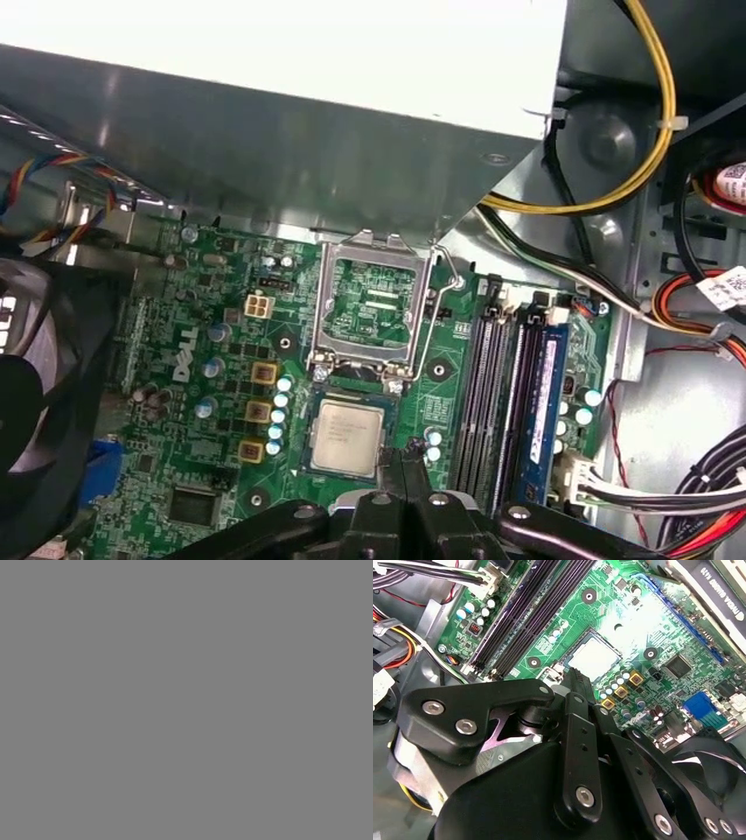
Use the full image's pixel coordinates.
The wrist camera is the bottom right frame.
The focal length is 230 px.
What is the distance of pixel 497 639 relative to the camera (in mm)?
200

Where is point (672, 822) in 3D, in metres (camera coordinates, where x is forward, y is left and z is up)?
(0.071, -0.036, -0.039)

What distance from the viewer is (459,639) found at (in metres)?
0.208

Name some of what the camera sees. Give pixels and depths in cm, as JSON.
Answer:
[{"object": "cpu", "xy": [593, 657], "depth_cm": 20.5}]

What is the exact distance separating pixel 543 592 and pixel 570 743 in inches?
5.55

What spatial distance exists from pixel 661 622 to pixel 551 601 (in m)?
0.093

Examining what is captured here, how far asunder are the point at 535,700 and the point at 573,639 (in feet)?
0.366

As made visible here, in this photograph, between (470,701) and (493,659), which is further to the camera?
(493,659)

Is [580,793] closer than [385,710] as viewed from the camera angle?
Yes

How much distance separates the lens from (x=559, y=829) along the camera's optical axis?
6.0cm

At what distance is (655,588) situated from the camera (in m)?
0.165

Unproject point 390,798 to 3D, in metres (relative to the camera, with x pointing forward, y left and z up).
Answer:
(0.207, 0.153, -0.091)

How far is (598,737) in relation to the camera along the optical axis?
11.1 cm

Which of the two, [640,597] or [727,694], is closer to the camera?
[640,597]

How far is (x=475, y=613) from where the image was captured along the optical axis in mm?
193

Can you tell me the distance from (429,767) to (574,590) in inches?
6.33

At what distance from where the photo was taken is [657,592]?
169 mm

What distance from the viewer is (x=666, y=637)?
7.79 inches
